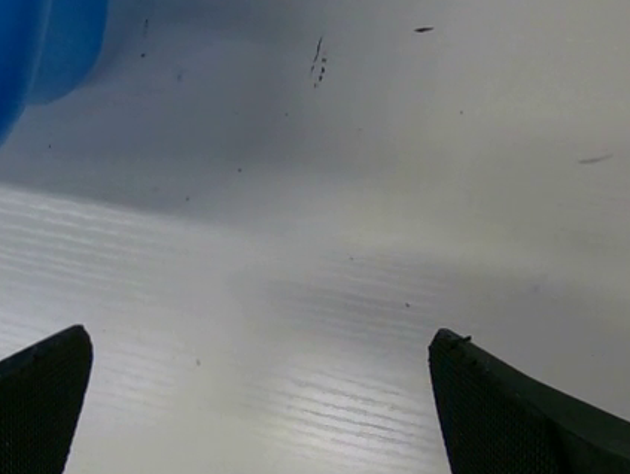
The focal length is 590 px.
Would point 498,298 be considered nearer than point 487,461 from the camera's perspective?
No

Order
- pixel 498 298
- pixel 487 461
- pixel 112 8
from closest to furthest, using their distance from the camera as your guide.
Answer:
pixel 487 461 → pixel 112 8 → pixel 498 298

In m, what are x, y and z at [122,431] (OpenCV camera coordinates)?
(-0.089, 0.090, 0.262)

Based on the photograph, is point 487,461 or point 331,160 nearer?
point 487,461

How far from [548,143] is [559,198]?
2.4cm

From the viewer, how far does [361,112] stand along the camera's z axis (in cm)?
24.3

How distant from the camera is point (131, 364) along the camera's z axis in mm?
257

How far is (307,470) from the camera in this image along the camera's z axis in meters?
0.27

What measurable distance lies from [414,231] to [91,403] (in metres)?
0.17

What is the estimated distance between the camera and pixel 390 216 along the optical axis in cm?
25.0

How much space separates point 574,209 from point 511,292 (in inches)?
1.71

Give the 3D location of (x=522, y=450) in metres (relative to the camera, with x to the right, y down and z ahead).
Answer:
(0.033, 0.034, 0.093)

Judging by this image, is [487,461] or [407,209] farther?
[407,209]

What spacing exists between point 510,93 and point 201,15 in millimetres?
128

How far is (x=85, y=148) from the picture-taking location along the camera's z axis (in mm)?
241

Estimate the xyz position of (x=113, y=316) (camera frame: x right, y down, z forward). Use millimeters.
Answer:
(-89, 35, 253)

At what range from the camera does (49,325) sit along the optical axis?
0.829 feet

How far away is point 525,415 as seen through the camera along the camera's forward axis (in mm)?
92

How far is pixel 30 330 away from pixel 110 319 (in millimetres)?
37

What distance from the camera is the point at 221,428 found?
0.26 meters

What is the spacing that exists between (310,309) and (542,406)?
16.5 cm

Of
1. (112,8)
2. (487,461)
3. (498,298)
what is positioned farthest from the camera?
(498,298)

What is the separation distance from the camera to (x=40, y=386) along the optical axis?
114mm
